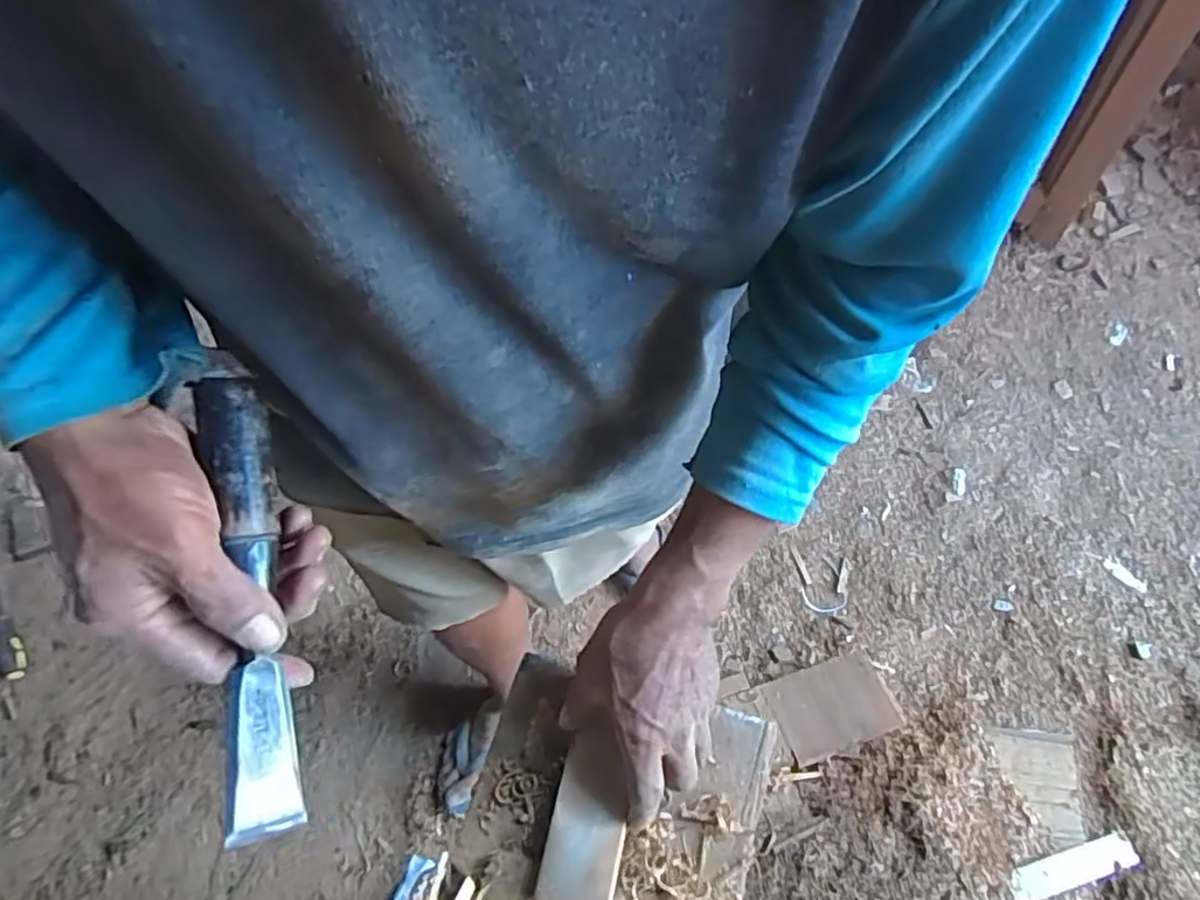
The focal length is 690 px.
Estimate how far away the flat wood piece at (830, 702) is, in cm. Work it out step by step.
Edges: (780, 734), (883, 679)
Physical size ≈ 18.7 cm
Size in the image = √((883 - 780)² + (734 - 679)²) = 117 px
Distance from the camera = focal length × physical size / size in the image = 690 × 18.7 / 117 = 110.3 cm
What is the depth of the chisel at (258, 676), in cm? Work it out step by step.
Edges: (231, 370), (267, 837)
Physical size ≈ 23.0 cm
Size in the image = √((267 - 231)² + (837 - 370)²) = 468 px
Distance from the camera = focal length × physical size / size in the image = 690 × 23.0 / 468 = 33.9 cm
